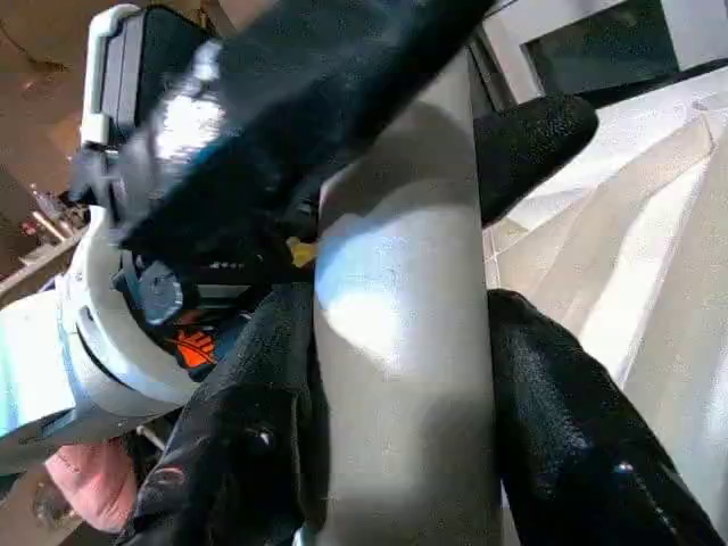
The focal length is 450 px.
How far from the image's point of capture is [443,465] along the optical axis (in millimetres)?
77

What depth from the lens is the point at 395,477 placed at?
0.255 feet

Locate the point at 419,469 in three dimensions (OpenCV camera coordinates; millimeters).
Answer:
(9, 33, 78)

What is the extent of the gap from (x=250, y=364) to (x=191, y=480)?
0.93 inches

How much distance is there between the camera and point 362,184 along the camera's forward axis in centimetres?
9.9

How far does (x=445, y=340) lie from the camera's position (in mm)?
88

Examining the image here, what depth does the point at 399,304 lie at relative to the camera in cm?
8.9

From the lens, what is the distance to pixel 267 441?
7.0 centimetres

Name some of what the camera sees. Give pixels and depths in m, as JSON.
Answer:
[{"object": "white leg", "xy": [404, 340], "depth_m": 0.087}]

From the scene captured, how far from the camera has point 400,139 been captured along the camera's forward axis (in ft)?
0.32

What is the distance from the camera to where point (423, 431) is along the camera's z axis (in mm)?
80

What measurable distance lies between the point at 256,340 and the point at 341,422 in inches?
0.89

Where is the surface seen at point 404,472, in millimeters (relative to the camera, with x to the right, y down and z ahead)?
(7, 34, 78)
